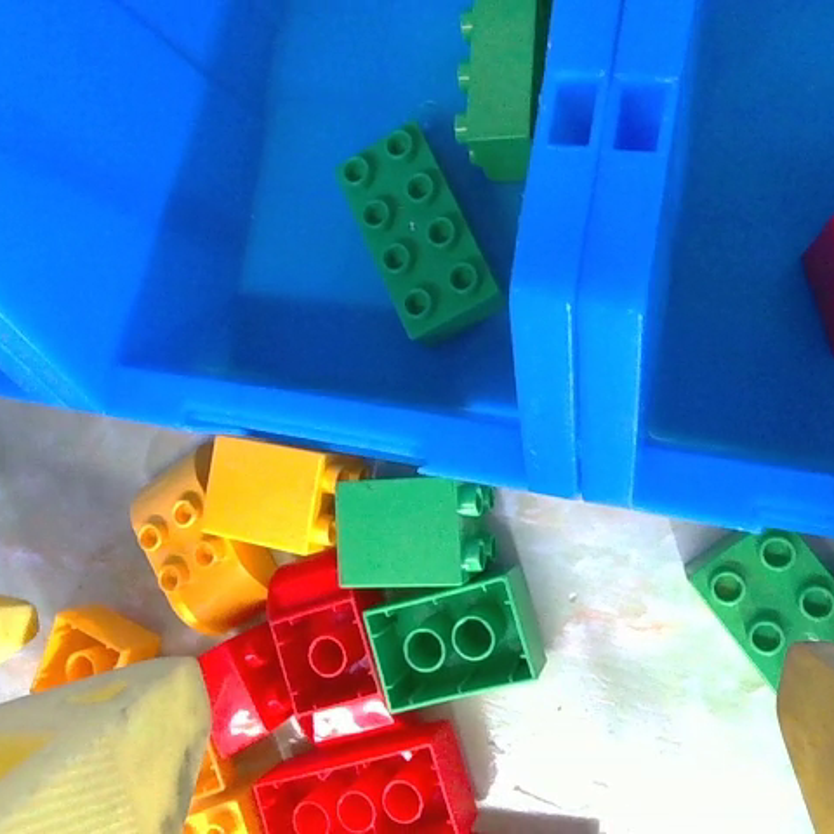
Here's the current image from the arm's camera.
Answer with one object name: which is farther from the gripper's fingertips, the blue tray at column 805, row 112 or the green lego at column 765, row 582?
The blue tray

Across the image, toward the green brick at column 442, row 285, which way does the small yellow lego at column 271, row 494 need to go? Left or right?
Right

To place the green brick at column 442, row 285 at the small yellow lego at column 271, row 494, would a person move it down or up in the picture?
Down

